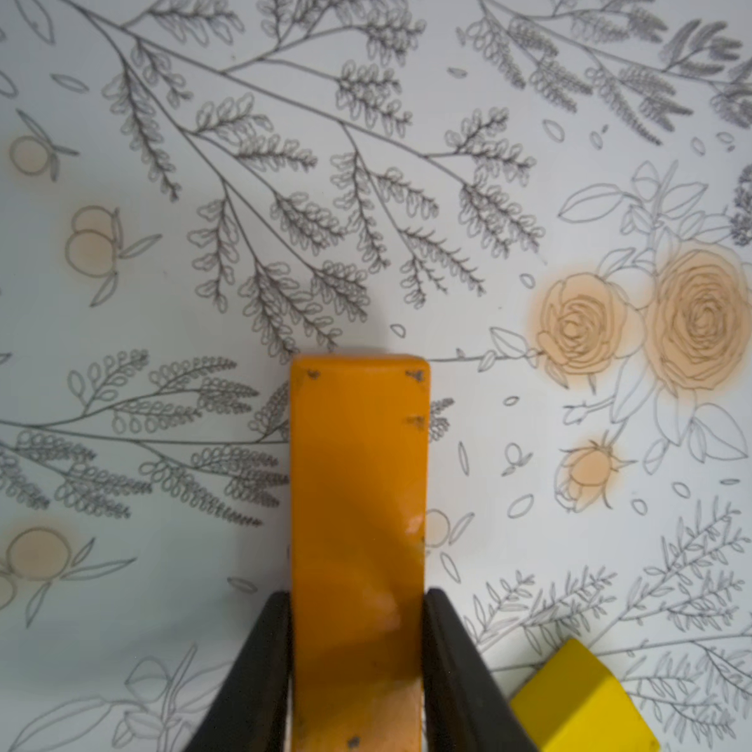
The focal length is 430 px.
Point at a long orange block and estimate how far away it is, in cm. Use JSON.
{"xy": [358, 470], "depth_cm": 8.3}
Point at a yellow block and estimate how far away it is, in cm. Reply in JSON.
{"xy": [574, 710], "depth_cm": 10.8}
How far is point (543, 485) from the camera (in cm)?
11.8
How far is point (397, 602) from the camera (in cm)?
8.6
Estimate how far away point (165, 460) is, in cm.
9.5
